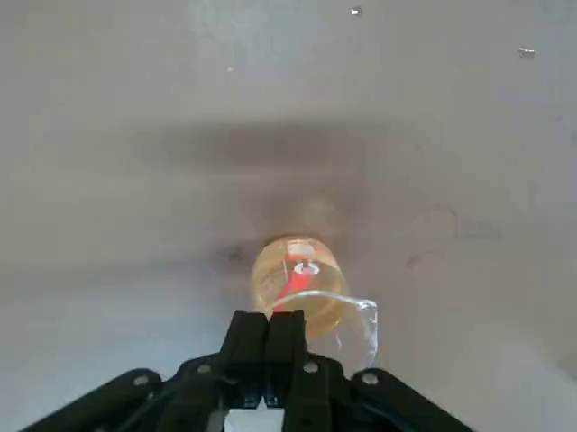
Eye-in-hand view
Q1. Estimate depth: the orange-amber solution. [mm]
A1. Approximately 219 mm

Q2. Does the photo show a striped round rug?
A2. Nope

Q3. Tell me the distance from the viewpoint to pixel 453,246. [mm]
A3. Approximately 295 mm

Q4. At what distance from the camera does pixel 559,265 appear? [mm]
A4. Approximately 311 mm

